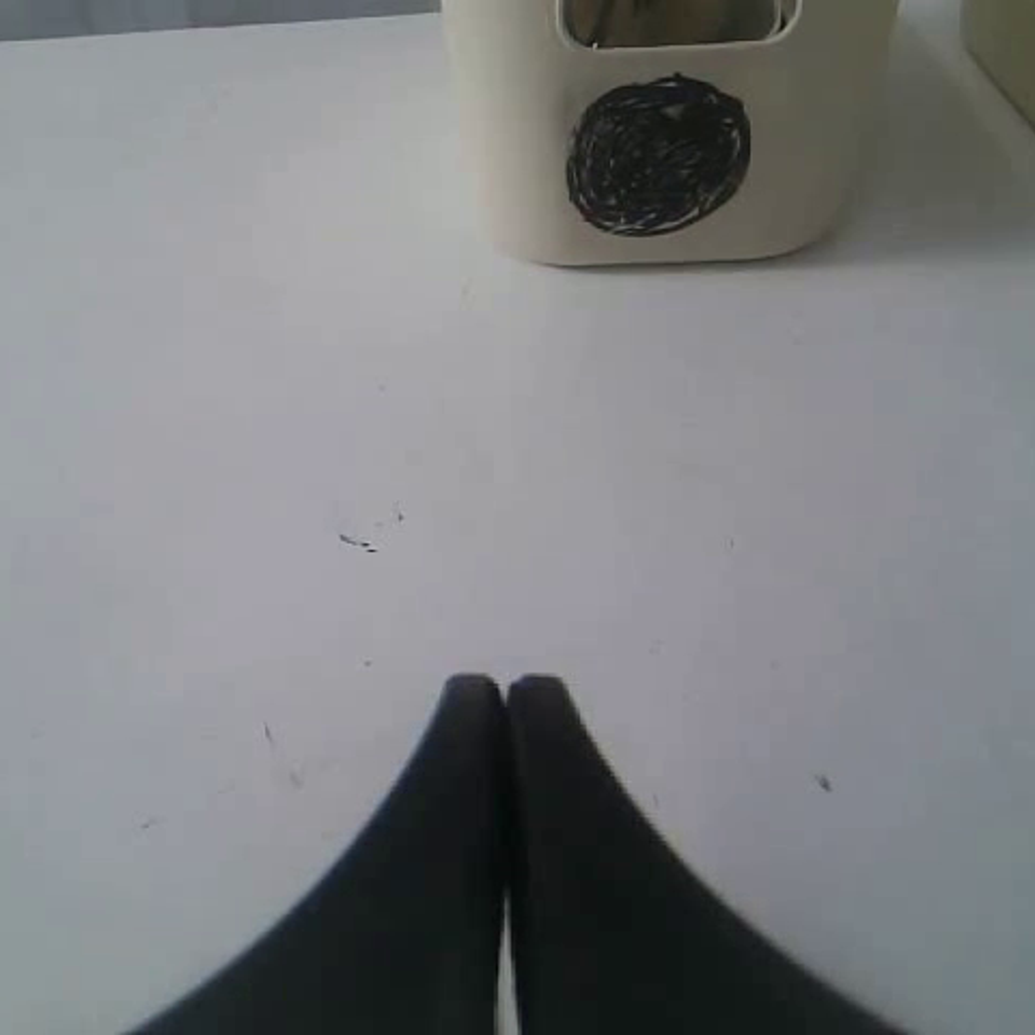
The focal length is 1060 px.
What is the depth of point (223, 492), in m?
0.339
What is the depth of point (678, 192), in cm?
39.6
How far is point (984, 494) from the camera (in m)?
0.322
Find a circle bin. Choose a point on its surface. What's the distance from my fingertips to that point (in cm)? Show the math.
Where the fingertips would meet: at (505, 752), depth ≈ 12.0 cm
Circle bin: at (667, 154), depth ≈ 38.4 cm
Forward = object depth - fingertip depth = 38.4 - 12.0 = 26.4 cm
Right of the fingertips ≈ 6.2 cm
Down from the fingertips ≈ -14.6 cm
Distance = √(forward² + right² + down²) = √(26.4² + 6.2² + (-14.6)²) = 30.8 cm
